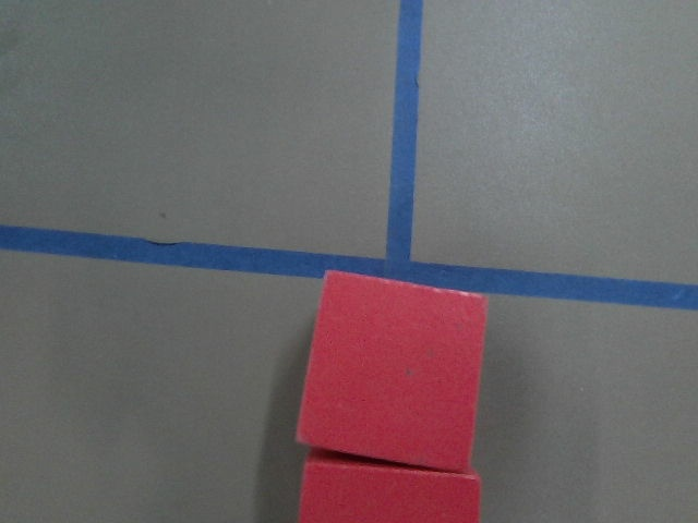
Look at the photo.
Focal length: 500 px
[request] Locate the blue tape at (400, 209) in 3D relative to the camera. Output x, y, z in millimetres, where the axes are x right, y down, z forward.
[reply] (21, -20, 205)
